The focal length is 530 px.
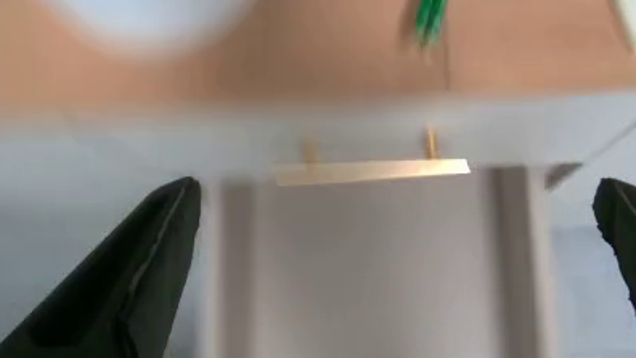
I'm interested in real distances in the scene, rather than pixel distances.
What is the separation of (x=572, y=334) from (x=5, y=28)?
993 mm

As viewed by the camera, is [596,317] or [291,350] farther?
[596,317]

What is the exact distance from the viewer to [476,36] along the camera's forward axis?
0.968ft

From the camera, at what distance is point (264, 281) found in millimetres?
654

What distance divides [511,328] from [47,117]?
1.775 ft

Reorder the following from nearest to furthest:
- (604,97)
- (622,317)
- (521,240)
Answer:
(604,97), (521,240), (622,317)

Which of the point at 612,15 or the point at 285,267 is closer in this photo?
the point at 612,15

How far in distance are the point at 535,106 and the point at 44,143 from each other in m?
0.28

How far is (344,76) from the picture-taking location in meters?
0.30

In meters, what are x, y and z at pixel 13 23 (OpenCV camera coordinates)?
(-0.181, -0.093, 0.335)

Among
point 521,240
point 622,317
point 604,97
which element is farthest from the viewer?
point 622,317

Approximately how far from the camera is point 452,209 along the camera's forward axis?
666 mm

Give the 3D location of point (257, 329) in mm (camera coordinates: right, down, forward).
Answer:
(-72, 185, 639)

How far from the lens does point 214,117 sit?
0.30 m

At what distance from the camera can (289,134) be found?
0.31 m

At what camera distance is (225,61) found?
306 mm

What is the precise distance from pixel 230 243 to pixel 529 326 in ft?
1.11

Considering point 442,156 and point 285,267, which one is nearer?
point 442,156

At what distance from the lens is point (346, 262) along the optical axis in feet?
2.19

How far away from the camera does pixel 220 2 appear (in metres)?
0.28

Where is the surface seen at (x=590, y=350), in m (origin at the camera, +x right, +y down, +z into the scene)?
(0.524, 0.332, 0.954)

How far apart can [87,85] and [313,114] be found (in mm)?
131

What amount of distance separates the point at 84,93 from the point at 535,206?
1.367ft
